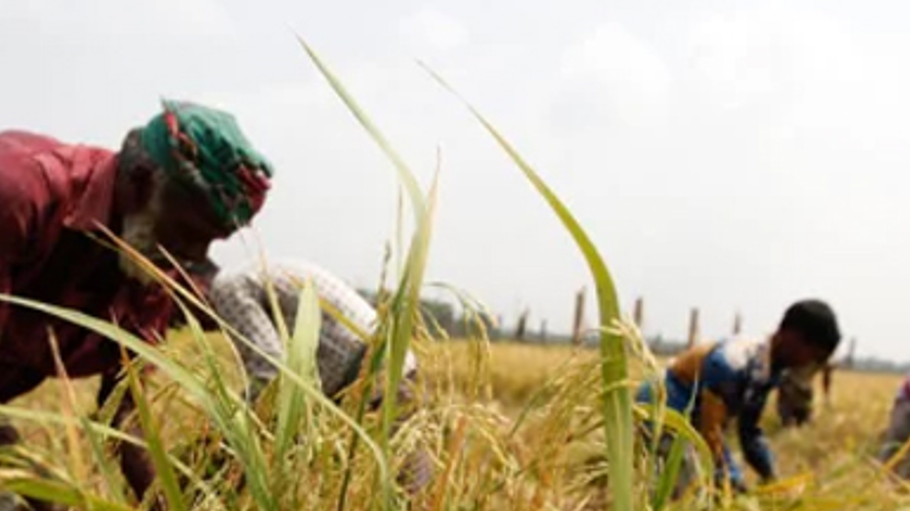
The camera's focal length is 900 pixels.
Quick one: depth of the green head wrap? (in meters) 1.47 m
